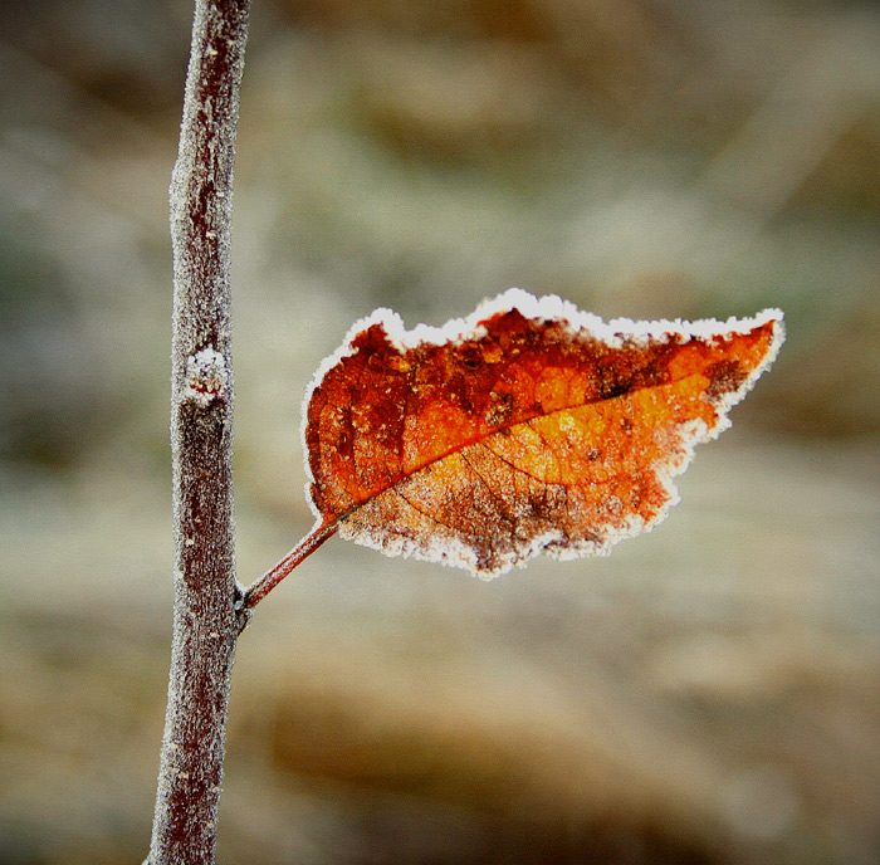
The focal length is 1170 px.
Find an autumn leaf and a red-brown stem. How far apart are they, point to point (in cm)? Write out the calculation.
Autumn leaf: at (517, 429), depth ≈ 11.4 cm
Red-brown stem: at (287, 565), depth ≈ 11.0 cm
Offset across the image ≈ 2.5 cm
Depth offset = 11.4 − 11.0 = 0.4 cm
Total distance = √(offset across the image² + depth offset²) = √(2.5² + 0.4²) = 2.5 cm
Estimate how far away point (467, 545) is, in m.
0.112
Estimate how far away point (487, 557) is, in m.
0.111
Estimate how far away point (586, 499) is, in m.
0.112
